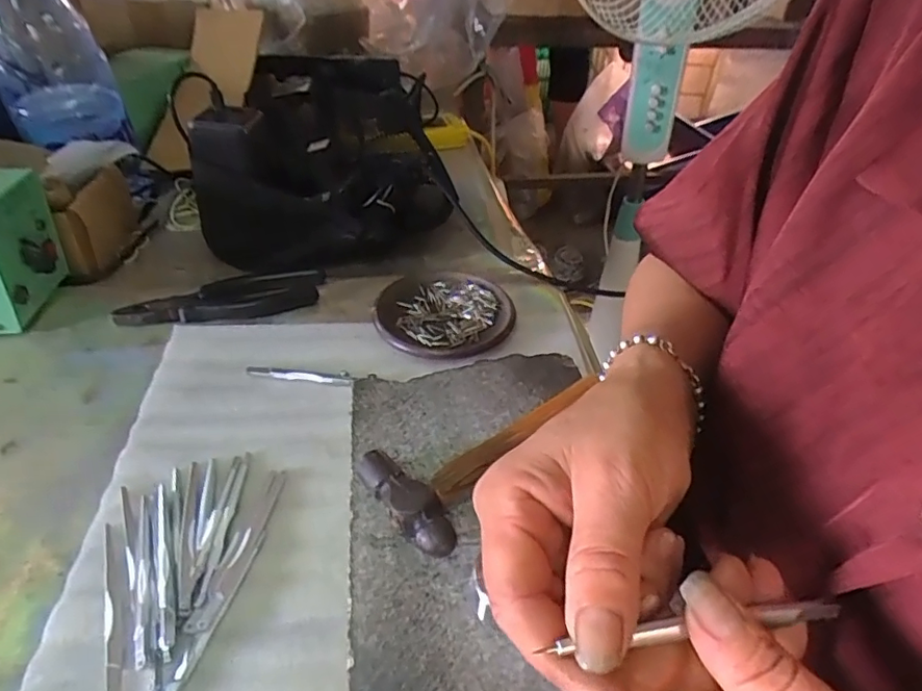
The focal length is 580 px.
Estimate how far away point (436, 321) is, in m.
0.479
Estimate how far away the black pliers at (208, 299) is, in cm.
49.1
